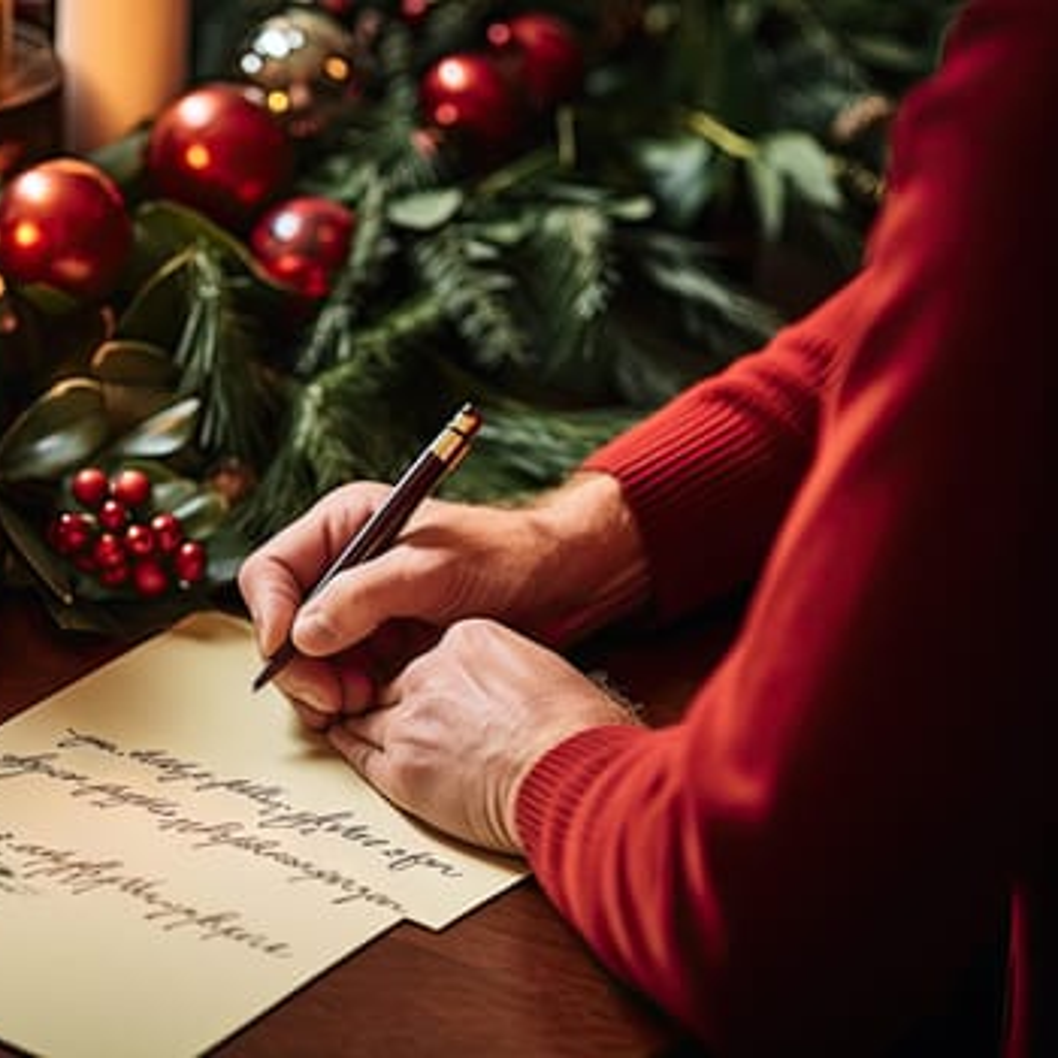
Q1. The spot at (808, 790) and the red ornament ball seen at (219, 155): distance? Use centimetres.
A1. Around 47.7 centimetres.

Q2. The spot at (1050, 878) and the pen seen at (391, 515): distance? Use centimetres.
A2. Around 24.6 centimetres.

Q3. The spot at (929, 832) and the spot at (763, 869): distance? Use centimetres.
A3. Around 4.8 centimetres.

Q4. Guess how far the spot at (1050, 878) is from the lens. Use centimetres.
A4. Depth: 120.5 centimetres.

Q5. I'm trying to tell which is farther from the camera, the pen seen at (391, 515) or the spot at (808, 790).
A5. The pen seen at (391, 515) is more distant.

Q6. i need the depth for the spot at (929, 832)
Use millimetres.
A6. The spot at (929, 832) sits about 1092 millimetres away.

